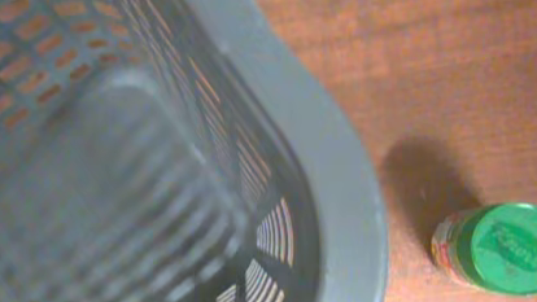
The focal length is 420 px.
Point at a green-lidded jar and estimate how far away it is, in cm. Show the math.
Location: (500, 244)
Edge pixels: (500, 205), (500, 292)
Size in the image = 292 − 205 = 87 px
True size ≈ 6.1 cm
Distance = focal length × true size / size in the image = 420 × 6.1 / 87 = 29.4 cm
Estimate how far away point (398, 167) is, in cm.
39.0
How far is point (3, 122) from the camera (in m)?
0.370
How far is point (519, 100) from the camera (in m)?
0.383
